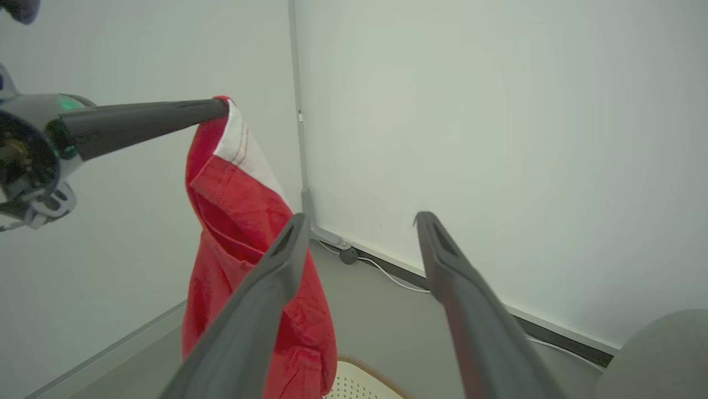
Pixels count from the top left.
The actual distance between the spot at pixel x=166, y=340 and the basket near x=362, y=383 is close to 473 millimeters.
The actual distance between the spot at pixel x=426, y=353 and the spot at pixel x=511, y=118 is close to 509 millimeters.
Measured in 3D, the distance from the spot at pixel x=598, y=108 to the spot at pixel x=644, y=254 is 272 millimeters.
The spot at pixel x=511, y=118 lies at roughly 513 millimeters from the camera.
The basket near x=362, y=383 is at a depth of 425 millimeters.
